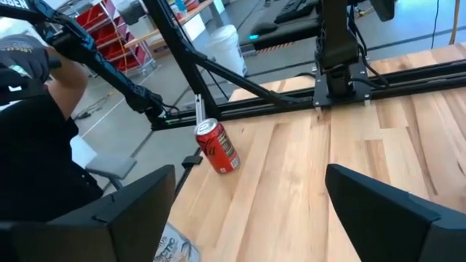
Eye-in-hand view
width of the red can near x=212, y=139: 6 cm
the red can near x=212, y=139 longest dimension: 13 cm
